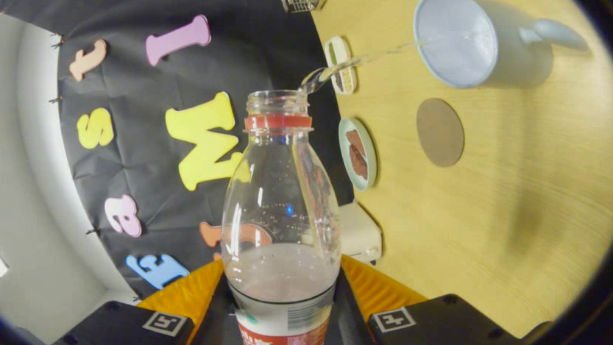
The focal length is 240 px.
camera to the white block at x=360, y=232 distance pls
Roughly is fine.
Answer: The range from the camera to the white block at x=360, y=232 is 59 centimetres.
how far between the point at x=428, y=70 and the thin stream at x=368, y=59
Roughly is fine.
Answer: The point at x=428, y=70 and the thin stream at x=368, y=59 sit about 19 centimetres from each other.
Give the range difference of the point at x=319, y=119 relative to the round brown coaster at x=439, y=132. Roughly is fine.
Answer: Taking the round brown coaster at x=439, y=132 as the reference, the point at x=319, y=119 is farther away by 54 centimetres.
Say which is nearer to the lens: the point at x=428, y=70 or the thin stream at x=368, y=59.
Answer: Out of the point at x=428, y=70 and the thin stream at x=368, y=59, closest to the camera is the point at x=428, y=70.
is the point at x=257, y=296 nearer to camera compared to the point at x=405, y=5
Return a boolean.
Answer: True
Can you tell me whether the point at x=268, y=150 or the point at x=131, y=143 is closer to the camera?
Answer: Weighing the point at x=268, y=150 against the point at x=131, y=143 for camera distance, the nearer is the point at x=268, y=150.
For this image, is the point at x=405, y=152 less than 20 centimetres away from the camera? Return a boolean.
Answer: False
